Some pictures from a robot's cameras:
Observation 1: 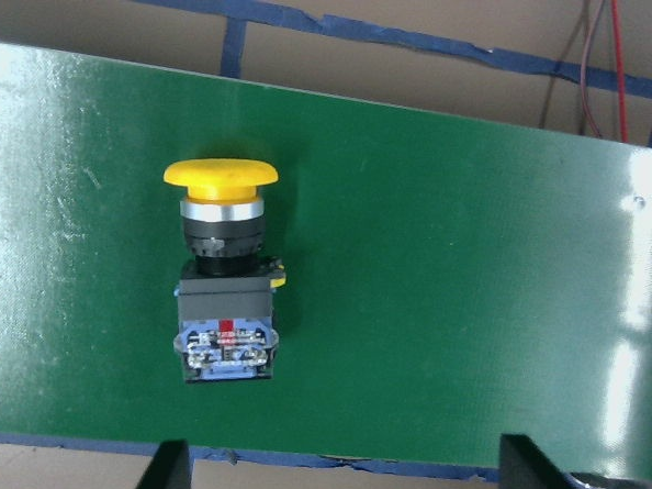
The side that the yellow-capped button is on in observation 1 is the left.
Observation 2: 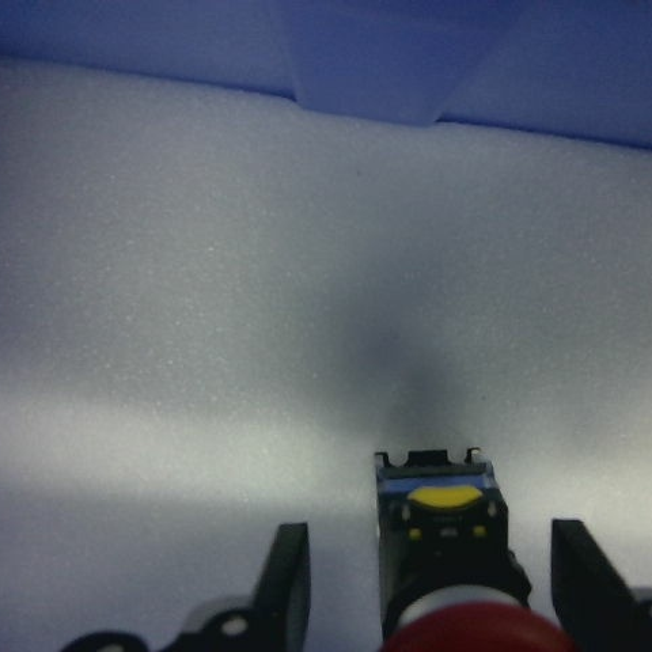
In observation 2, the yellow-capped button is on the right.
